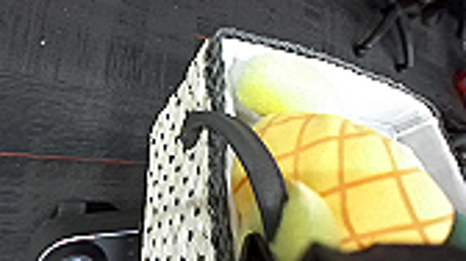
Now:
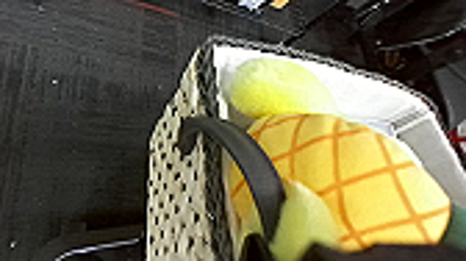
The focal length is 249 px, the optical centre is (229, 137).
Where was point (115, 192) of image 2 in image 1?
[118, 170]
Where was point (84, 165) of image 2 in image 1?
[87, 138]
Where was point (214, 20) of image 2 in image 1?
out of view
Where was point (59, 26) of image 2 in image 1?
out of view
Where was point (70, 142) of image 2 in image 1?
[73, 113]
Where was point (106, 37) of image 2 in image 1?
out of view
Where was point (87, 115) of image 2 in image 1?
[92, 84]
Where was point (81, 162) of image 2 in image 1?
[84, 135]
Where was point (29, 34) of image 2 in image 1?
out of view
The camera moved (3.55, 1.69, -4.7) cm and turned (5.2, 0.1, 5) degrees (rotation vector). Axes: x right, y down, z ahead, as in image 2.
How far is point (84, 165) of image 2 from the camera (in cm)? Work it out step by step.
Same point in image 1: (87, 138)
Lens distortion: small
Without the rotation = (87, 138) rotated by (-5.2, -0.1, -5) degrees = (87, 173)
Shift in y = 173 - 165 = 8 px, too small to triangulate
Depth ≈ 69.6 cm
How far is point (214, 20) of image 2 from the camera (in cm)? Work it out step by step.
Same point in image 1: out of view, so can't triangulate
Depth ≈ 103.4 cm
